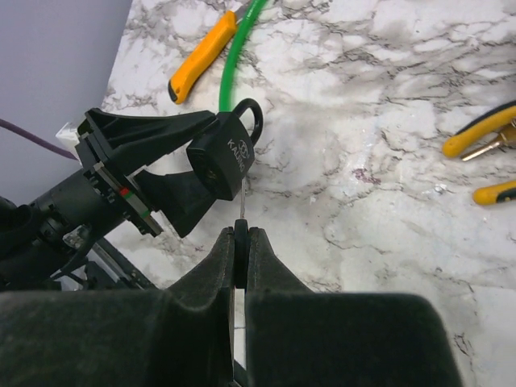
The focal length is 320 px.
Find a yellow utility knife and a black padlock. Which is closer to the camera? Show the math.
Yellow utility knife: pixel (221, 34), depth ≈ 36.8 cm
Black padlock: pixel (221, 155), depth ≈ 23.3 cm
Comparison: 23.3 < 36.8
Answer: black padlock
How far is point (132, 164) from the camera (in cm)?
22.1
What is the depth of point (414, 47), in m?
0.245
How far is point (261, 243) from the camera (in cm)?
12.1
